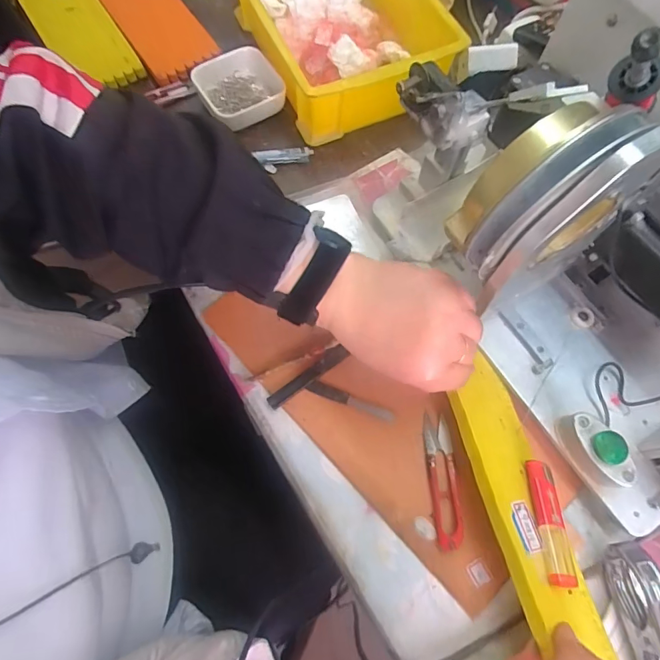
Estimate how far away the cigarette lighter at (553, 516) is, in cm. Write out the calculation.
Endpoints: (539, 460), (565, 589)
True span ≈ 9.5 cm
Span in the image = √((565 − 539)² + (589 − 460)²) = 132 px
Focal length ≈ 450 px
Depth = focal length × true span / span in the image = 450 × 9.5 / 132 = 32.4 cm
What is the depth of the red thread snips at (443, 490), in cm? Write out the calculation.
Endpoints: (431, 415), (450, 551)
True span ≈ 10.8 cm
Span in the image = √((450 − 431)² + (551 − 415)²) = 137 px
Depth = focal length × true span / span in the image = 450 × 10.8 / 137 = 35.5 cm
